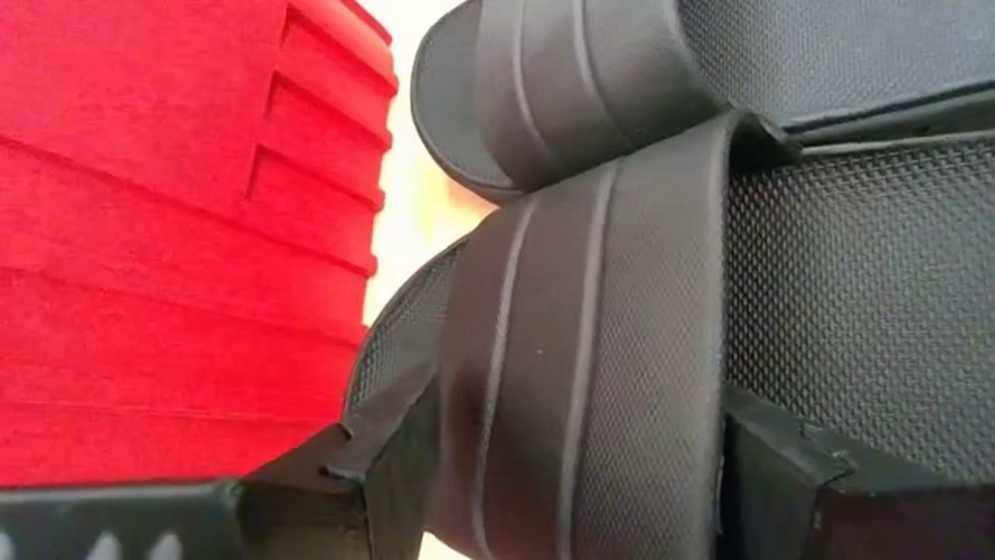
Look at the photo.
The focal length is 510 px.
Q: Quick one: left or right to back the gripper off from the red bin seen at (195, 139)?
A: right
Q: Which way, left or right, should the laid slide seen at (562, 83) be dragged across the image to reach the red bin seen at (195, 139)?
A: left
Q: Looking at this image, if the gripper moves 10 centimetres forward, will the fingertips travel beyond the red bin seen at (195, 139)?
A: yes
